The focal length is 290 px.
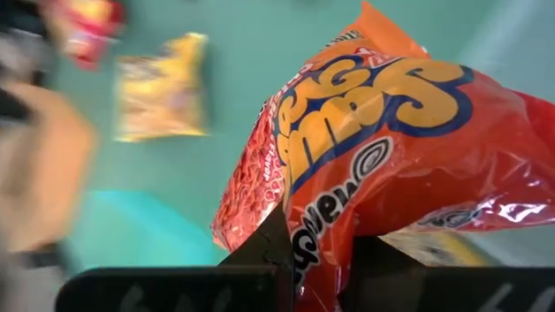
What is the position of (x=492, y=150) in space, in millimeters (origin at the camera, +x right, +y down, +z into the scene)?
(49, -1, 65)

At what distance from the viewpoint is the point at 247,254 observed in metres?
0.06

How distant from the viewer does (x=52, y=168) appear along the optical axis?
52.1 centimetres

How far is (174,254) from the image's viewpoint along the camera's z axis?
1.005ft

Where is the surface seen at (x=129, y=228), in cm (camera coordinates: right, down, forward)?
(-17.9, 8.8, 34.4)

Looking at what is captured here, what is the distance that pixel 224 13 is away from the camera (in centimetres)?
35.0

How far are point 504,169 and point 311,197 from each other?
0.146 ft

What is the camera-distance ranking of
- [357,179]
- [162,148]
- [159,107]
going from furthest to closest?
[162,148] > [159,107] > [357,179]

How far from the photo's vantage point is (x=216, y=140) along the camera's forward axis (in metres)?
0.36

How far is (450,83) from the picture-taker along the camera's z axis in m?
0.07

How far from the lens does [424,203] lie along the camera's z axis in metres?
0.07

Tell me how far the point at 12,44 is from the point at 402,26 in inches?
25.33

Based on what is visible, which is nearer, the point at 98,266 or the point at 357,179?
the point at 357,179

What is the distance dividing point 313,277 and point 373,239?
0.02 m

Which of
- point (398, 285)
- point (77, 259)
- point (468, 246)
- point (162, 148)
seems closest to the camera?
point (398, 285)

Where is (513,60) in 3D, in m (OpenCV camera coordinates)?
(0.177, -0.072, 0.213)

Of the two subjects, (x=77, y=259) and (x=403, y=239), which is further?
(x=77, y=259)

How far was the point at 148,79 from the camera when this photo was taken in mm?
363

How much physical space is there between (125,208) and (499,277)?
38.0 cm

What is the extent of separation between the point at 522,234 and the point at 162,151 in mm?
405

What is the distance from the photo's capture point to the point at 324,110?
0.257 ft

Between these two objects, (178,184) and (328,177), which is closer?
(328,177)

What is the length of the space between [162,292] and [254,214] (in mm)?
82
